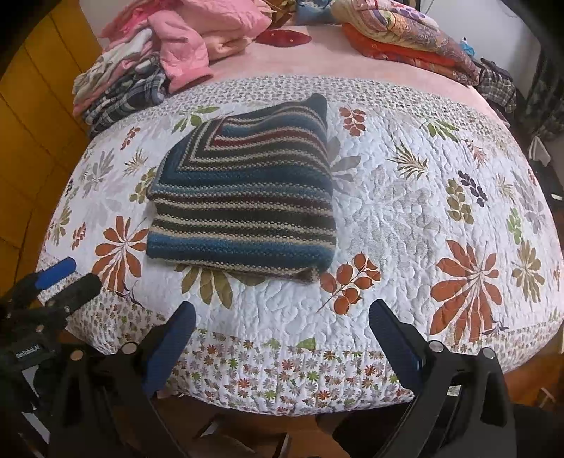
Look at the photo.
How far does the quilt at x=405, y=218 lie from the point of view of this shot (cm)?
Measured from the camera, the quilt at x=405, y=218 is 28.3 centimetres away.
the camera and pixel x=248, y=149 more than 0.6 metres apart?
no
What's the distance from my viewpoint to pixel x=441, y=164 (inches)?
The range from the camera to pixel x=441, y=164 is 12.3 inches.
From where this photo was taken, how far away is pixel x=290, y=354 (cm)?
The depth of pixel x=290, y=354 is 23.4 centimetres.
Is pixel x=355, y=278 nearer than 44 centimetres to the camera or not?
yes
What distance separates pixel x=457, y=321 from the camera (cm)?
The camera is separated from pixel x=457, y=321 by 20.7 centimetres.
